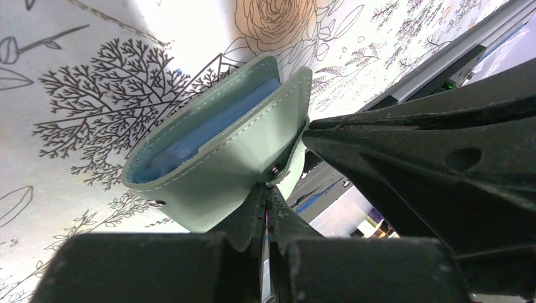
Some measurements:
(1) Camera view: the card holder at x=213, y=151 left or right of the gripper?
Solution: Left.
